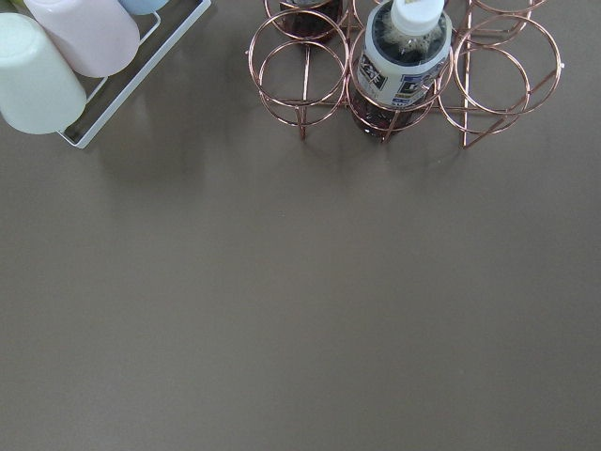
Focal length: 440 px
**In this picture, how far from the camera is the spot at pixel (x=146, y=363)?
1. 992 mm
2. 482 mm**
2

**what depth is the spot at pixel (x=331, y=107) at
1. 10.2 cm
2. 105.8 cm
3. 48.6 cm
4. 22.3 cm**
3

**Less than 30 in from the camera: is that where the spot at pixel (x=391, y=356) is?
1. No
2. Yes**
2

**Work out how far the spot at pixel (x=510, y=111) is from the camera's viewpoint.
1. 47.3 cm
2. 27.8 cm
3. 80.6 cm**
1

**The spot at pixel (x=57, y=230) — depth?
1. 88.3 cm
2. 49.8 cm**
2

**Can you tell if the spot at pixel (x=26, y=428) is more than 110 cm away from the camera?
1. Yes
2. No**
2

